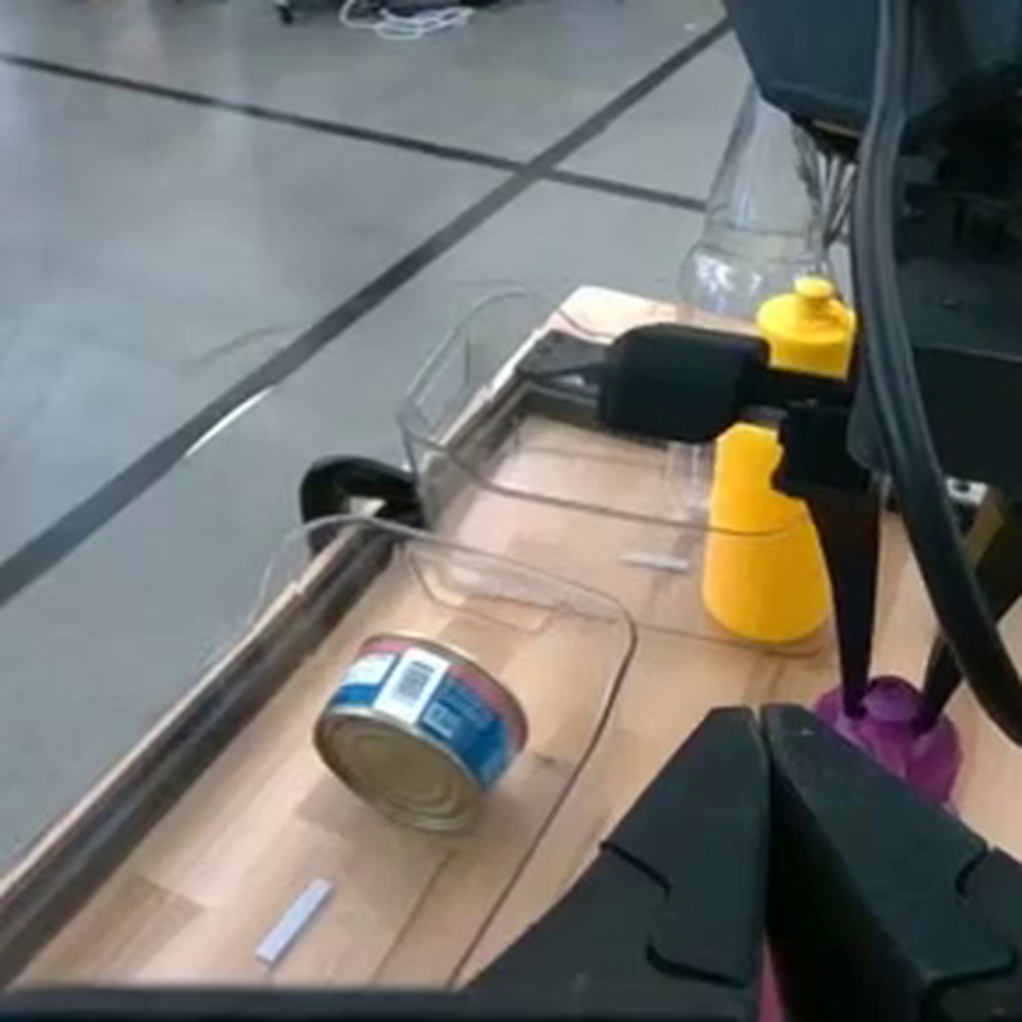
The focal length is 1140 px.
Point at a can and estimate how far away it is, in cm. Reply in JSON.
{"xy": [418, 729], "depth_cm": 45.6}
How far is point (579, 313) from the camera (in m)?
0.875
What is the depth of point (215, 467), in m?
2.123
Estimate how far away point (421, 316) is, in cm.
257.7
